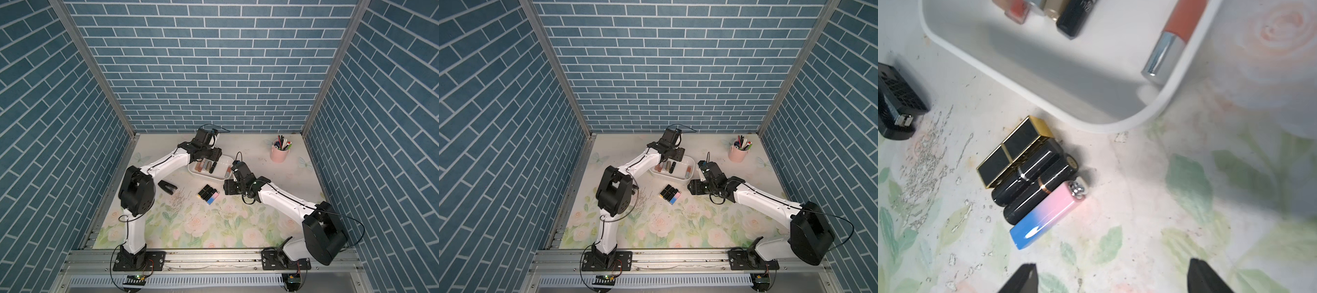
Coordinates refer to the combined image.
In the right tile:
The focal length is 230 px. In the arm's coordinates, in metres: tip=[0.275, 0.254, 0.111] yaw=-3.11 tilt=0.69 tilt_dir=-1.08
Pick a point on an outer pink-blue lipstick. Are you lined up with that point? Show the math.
Outer pink-blue lipstick: at (1047, 215)
Where the gripper would land if lowered vertically: (1150, 223)
Gap right in the image ~ -0.085 m
Gap up in the image ~ 0.004 m
Image right, in the arm's axes = (cos(yaw), sin(yaw)) = (cos(-3.11), sin(-3.11)) = (-1.000, -0.032)
Image up, in the arm's axes = (-sin(yaw), cos(yaw)) = (0.032, -1.000)
Move = gap right * image right + gap up * image up = -0.085 * (-1.000, -0.032) + 0.004 * (0.032, -1.000) = (0.085, -0.001) m
Goal = tip + move = (0.275, 0.254) + (0.085, -0.001) = (0.360, 0.253) m
Length of the move = sqrt(0.085**2 + (-0.001)**2) = 0.085 m
Lined up (within 0.02 m)? 0.085 >= 0.02, so no
